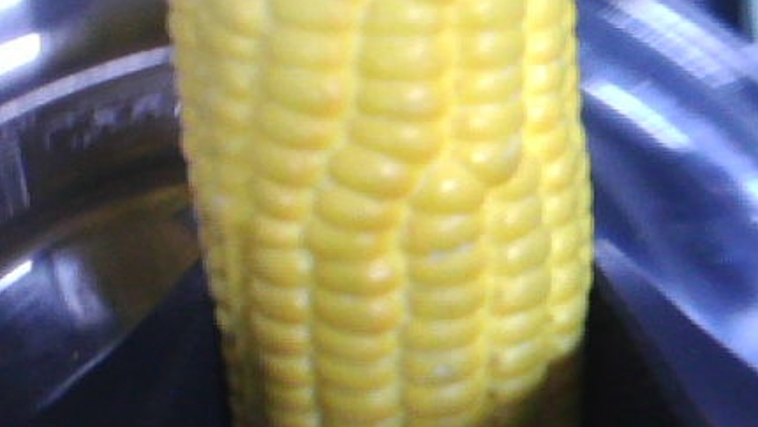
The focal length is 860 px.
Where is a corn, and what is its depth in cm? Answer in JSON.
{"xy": [374, 20], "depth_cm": 7.7}
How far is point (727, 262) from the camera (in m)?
0.169
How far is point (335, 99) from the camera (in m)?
0.079
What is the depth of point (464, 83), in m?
0.080
